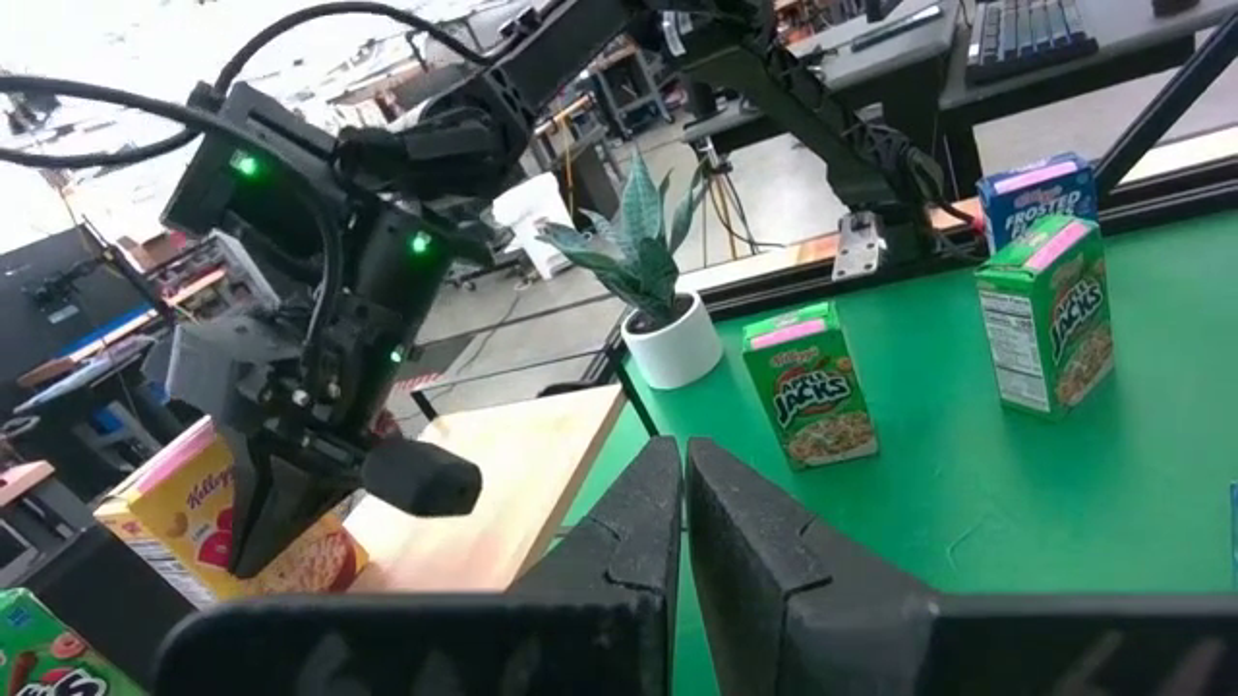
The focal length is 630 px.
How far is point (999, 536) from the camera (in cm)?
38.8
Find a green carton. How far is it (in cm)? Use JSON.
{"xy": [53, 666], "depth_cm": 26.8}
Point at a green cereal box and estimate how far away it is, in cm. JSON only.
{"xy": [1041, 279], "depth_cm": 39.3}
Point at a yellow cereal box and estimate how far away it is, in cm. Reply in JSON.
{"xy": [165, 511], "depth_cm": 30.8}
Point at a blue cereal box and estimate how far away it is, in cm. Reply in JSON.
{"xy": [1033, 192], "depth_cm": 49.4}
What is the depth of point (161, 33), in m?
4.806
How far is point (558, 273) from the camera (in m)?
4.429
